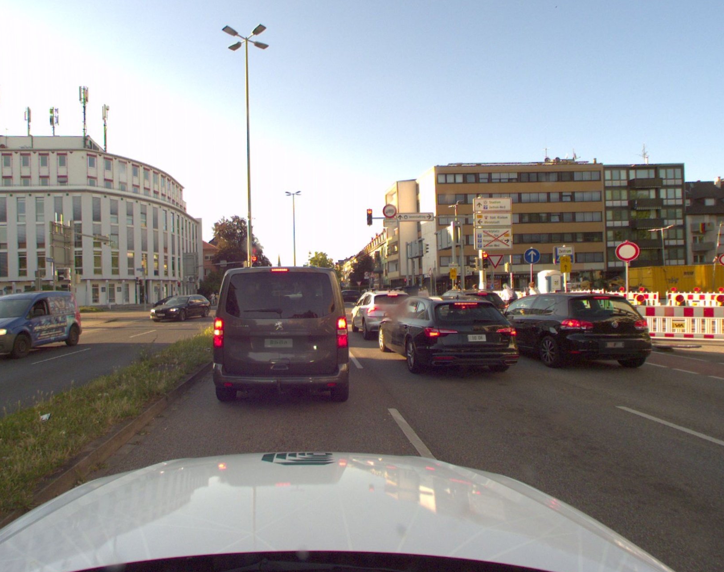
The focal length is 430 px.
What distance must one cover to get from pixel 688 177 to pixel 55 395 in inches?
3228

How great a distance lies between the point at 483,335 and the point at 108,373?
6931mm

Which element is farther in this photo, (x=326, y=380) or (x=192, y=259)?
(x=192, y=259)

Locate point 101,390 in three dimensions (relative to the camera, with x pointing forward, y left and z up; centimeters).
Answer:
(540, 359, -143)

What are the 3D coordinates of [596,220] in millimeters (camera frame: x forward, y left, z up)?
(66173, -31462, 8924)

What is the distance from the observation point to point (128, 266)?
56913 millimetres

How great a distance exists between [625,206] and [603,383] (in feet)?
225

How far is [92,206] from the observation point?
173ft

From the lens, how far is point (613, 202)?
66.8 meters

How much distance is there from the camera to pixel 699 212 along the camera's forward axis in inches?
2716

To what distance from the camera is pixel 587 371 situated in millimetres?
8711

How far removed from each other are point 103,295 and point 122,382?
2304 inches

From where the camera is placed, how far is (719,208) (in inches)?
2763

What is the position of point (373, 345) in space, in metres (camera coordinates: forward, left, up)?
(12.86, -0.21, -1.71)

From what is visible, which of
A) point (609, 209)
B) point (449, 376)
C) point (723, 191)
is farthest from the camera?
point (723, 191)

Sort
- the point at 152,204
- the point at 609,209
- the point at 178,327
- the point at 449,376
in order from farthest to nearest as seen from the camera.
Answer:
the point at 609,209 > the point at 152,204 > the point at 178,327 > the point at 449,376

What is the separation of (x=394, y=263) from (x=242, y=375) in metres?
70.3

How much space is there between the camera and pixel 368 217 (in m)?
22.4

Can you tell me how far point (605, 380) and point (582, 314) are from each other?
1.34m

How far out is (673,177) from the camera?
68587 millimetres

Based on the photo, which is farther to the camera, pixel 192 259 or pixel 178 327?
pixel 192 259

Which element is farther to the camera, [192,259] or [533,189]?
[533,189]

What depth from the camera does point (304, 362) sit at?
5537 mm
